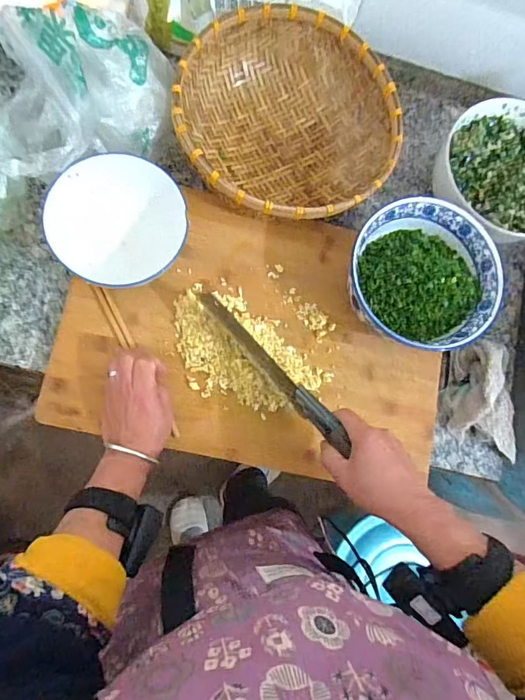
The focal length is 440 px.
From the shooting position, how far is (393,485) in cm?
39.9

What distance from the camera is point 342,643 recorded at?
0.872ft

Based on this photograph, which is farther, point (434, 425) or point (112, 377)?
point (434, 425)

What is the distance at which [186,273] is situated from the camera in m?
0.533

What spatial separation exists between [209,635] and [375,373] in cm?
36.6

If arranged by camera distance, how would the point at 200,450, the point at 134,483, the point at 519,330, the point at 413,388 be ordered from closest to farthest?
the point at 134,483, the point at 200,450, the point at 413,388, the point at 519,330

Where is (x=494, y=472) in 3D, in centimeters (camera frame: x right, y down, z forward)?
(29.2, 15.7, 58.5)

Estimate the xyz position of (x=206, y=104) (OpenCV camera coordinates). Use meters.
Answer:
(-0.075, -0.316, 0.574)

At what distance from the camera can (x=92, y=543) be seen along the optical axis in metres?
0.357

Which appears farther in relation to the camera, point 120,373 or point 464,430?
point 464,430

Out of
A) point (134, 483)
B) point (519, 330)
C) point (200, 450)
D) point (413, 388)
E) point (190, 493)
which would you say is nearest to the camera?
point (134, 483)

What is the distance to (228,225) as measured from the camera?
0.560 meters

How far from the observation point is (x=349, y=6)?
544 mm

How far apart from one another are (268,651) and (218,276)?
1.304 feet

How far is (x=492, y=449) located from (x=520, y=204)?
1.019 feet

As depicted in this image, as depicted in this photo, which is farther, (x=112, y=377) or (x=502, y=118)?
(x=502, y=118)

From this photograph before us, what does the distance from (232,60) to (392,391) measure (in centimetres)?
46.9

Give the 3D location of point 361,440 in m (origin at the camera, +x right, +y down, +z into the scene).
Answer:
(0.092, 0.087, 0.428)

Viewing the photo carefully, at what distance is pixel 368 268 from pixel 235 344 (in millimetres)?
183

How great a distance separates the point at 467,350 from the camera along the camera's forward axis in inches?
23.28

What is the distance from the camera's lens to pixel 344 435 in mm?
440

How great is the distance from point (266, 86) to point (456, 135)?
9.99 inches

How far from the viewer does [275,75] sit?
0.604 metres
